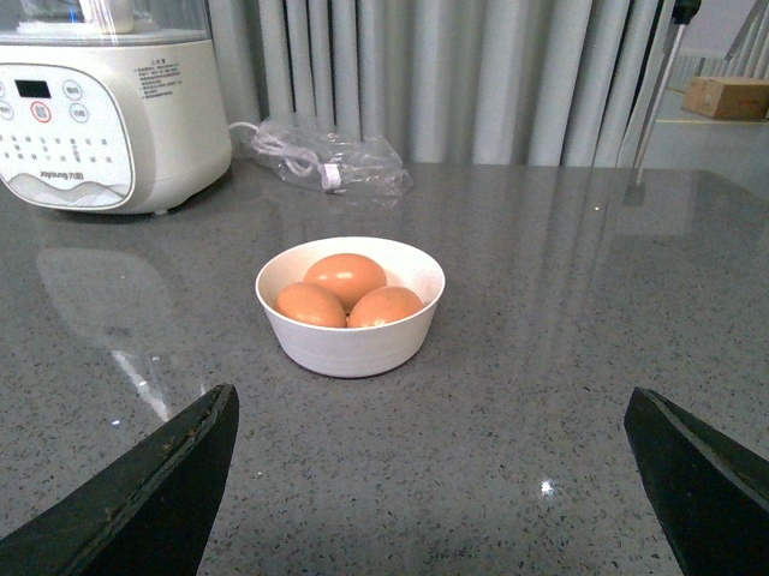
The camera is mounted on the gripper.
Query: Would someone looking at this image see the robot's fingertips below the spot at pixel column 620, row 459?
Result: No.
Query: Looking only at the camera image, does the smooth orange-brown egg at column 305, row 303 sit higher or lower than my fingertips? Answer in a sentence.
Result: In the camera image, the smooth orange-brown egg at column 305, row 303 appears higher than the fingertips.
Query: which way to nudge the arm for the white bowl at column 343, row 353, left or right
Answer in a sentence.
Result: Horizontally, the white bowl is offset from the gripper to the left.
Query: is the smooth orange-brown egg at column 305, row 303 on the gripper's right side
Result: no
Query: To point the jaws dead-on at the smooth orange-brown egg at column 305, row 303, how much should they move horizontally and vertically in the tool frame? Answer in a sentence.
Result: The alignment correction needed for the smooth orange-brown egg at column 305, row 303 in the end effector's frame is 2.2 inches left and 3.1 inches down.
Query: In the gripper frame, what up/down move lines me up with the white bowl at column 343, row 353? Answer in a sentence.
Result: For the arm to point straight at the white bowl at column 343, row 353, its up/down shift in the gripper's frame is 3.7 inches down.
